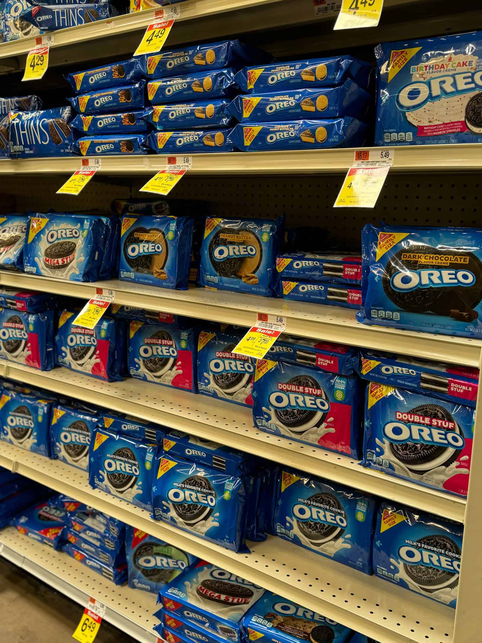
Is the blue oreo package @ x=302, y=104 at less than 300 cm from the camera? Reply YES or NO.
YES
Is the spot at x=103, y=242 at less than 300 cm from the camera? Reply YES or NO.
YES
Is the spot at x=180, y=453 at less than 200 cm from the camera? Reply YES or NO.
YES
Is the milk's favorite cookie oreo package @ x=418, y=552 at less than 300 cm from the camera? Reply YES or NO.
YES
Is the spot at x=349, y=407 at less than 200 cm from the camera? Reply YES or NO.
YES
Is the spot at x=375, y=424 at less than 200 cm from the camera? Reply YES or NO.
YES
